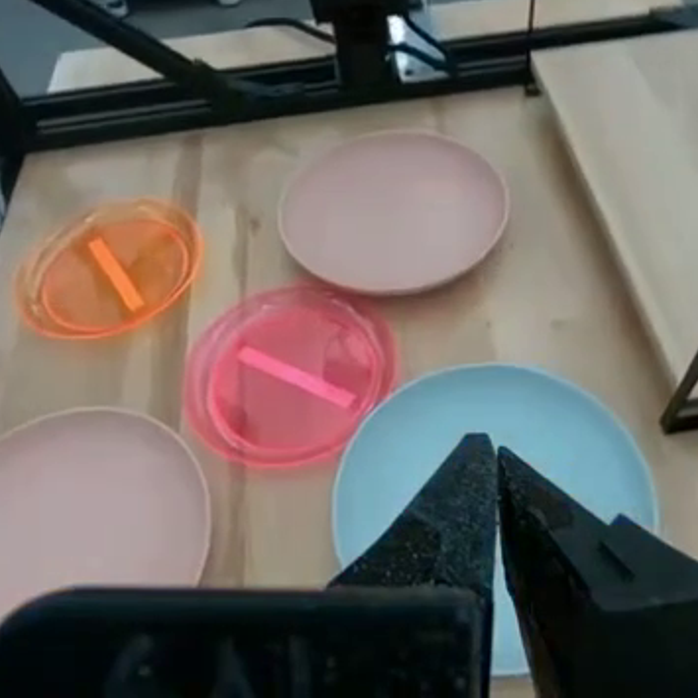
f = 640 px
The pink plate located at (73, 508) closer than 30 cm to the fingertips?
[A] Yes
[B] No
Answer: B
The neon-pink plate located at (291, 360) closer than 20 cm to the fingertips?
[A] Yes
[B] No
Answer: B
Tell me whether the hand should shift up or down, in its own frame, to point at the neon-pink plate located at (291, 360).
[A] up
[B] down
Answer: B
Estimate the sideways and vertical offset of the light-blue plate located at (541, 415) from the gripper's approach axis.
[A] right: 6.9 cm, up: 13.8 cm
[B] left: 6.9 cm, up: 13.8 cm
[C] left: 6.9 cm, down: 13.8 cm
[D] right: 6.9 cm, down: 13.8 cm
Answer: D
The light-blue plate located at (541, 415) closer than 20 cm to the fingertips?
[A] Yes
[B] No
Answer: B
